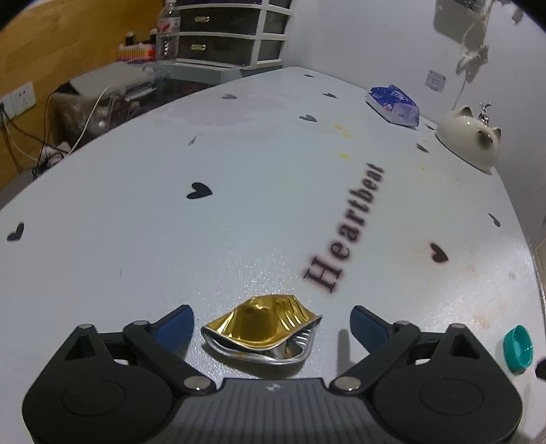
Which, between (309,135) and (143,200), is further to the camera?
(309,135)

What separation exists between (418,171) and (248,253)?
30.9 cm

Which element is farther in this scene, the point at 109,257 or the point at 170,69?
the point at 170,69

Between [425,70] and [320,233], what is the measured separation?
686 millimetres

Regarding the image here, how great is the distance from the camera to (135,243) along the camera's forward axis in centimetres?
18.4

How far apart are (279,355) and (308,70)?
815 millimetres

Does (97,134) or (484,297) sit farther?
(97,134)

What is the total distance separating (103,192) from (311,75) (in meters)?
0.658

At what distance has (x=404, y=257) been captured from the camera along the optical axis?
220 millimetres

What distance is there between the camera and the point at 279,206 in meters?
0.234

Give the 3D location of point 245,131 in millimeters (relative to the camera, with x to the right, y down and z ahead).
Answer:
(-37, -159, 318)

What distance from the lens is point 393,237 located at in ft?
0.767

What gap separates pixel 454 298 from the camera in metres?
0.198

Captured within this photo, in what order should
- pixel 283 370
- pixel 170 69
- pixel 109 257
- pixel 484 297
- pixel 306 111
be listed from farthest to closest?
pixel 170 69 > pixel 306 111 > pixel 484 297 > pixel 109 257 > pixel 283 370

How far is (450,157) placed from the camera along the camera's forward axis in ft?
1.394

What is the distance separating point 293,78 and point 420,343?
2.197 ft

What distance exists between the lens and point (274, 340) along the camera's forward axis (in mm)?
136

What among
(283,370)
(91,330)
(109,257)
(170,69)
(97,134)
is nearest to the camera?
(91,330)

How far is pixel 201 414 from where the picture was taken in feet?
0.159

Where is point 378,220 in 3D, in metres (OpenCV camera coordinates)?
(0.109, -0.030, 0.246)

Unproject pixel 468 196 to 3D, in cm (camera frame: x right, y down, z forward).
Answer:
(33.4, -9.1, 33.3)

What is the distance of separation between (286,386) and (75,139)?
0.824m

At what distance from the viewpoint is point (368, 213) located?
249mm
